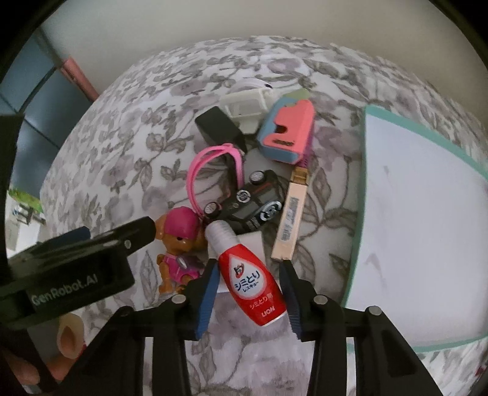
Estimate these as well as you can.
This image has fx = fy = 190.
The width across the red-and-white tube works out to 25 mm.
